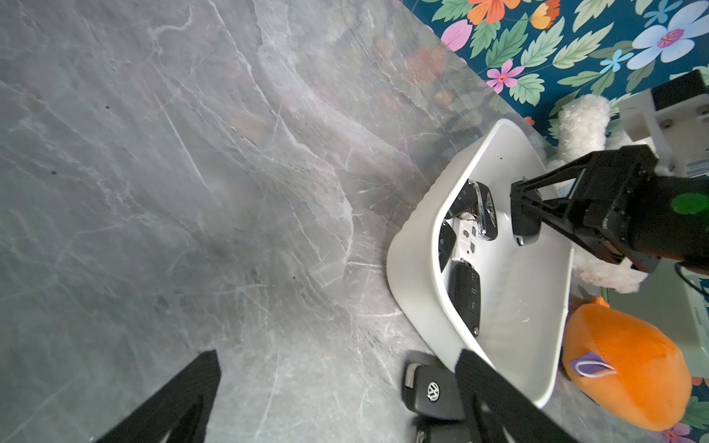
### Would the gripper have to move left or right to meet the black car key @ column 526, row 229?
right

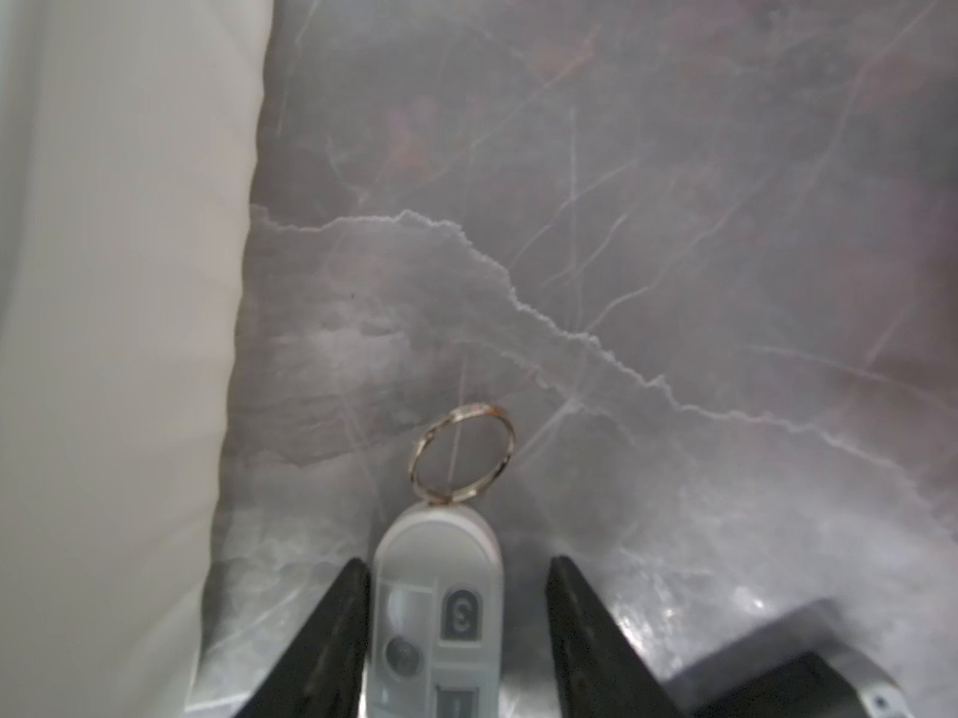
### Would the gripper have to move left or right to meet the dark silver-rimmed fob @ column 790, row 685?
right

